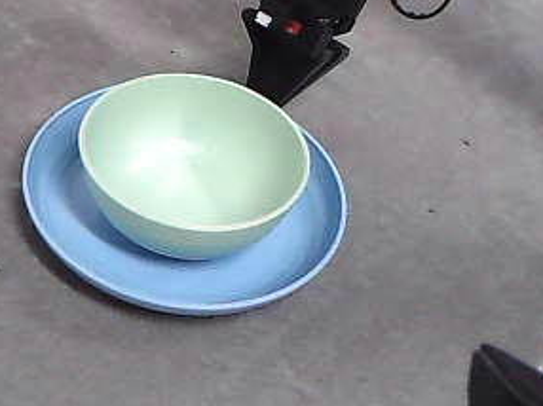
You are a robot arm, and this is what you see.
Question: Work out how far the blue plate is from the camera's viewpoint.
Answer: 50 centimetres

Question: I'm about to grab the green bowl. How wide is it?
Answer: 13 centimetres

Question: Quick check: how far is the green bowl seen at x=198, y=166 from the blue plate seen at x=240, y=281?
Answer: 9 centimetres

Question: The green bowl is how far from the camera?
Answer: 56 centimetres

